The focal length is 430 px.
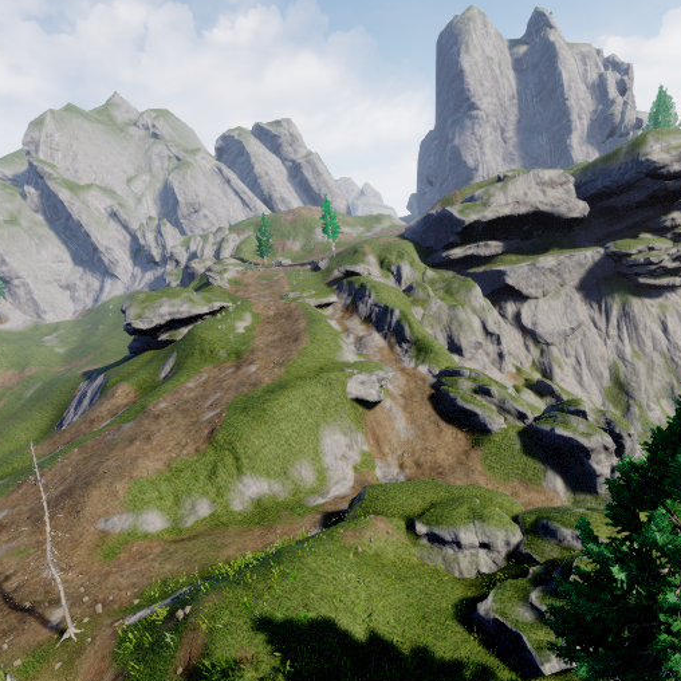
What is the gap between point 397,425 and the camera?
1461 inches

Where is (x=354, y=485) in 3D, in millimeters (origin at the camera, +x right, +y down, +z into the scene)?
(1025, 10764, 31560)

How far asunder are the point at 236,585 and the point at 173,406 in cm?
2187

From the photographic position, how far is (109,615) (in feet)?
64.9

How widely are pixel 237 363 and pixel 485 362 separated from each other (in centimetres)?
3185

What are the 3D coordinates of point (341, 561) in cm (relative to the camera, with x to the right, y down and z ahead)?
(2, 1000, 1929)

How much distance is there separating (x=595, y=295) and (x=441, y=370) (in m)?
39.2

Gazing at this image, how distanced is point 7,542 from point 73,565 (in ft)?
18.0

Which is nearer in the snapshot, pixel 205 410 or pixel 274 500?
pixel 274 500

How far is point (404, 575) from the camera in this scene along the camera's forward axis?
20.3 meters

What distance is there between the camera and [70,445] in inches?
1400

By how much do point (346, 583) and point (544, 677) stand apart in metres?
7.86

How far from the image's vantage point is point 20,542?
25312mm

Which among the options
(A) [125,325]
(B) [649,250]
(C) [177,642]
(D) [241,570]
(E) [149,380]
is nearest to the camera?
(C) [177,642]

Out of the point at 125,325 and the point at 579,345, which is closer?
the point at 125,325

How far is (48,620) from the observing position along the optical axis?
1977cm

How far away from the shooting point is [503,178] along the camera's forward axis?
70743mm

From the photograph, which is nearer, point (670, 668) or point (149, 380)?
point (670, 668)

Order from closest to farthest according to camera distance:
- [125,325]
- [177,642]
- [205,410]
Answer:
[177,642], [205,410], [125,325]

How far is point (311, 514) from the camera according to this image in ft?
92.1

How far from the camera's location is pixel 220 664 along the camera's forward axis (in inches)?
585

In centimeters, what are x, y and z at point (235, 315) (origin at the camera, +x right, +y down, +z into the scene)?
(-1303, -303, 5295)

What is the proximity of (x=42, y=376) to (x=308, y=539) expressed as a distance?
71.2 meters
